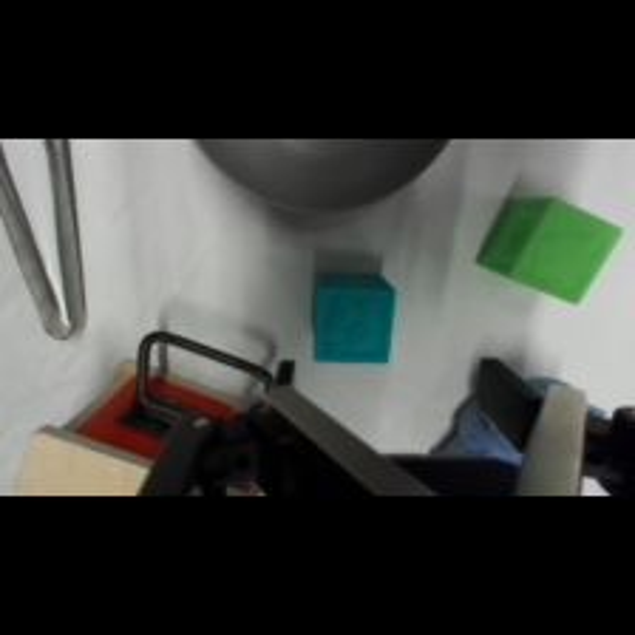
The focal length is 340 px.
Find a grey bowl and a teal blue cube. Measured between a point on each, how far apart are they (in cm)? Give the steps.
Grey bowl: at (301, 174), depth ≈ 24.1 cm
Teal blue cube: at (352, 316), depth ≈ 24.0 cm
Offset across the image ≈ 10.6 cm
Depth offset = 24.1 - 24.0 = 0.1 cm
Distance = √(offset across the image² + depth offset²) = √(10.6² + 0.1²) = 10.6 cm
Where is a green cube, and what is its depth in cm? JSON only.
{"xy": [557, 248], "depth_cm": 23.1}
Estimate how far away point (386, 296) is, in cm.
23.7
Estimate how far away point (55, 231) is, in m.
0.264
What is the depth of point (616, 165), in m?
0.261
